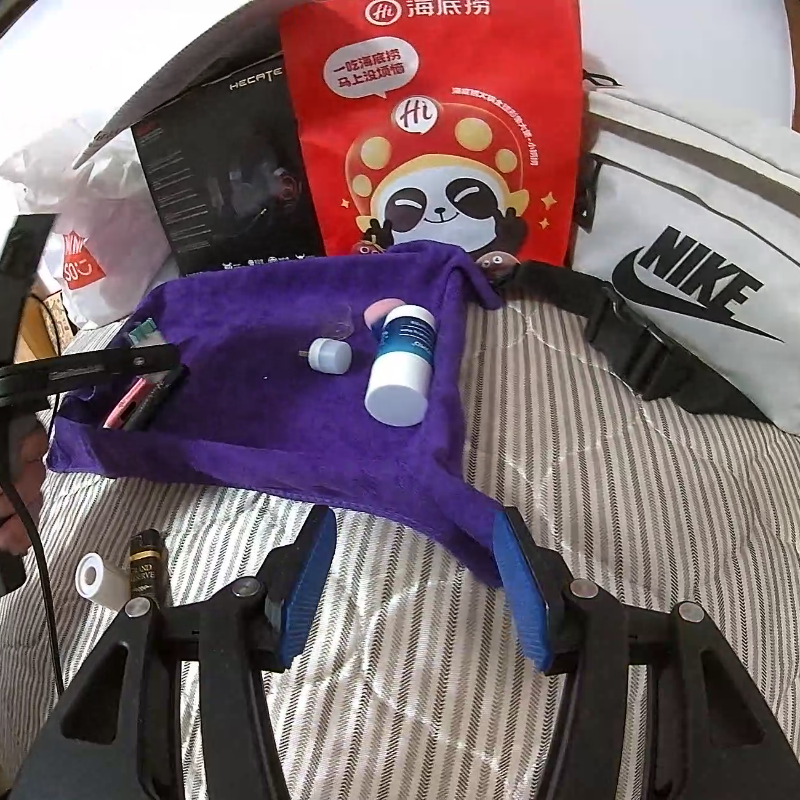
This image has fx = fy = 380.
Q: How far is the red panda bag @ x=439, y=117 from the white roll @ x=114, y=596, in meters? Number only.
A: 0.391
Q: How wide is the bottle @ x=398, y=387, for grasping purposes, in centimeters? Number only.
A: 3.3
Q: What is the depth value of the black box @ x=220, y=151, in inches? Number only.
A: 10.4
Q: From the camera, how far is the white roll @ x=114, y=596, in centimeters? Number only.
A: 15.1
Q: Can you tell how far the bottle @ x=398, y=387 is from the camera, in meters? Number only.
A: 0.196
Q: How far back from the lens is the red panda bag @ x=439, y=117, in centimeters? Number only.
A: 22.0
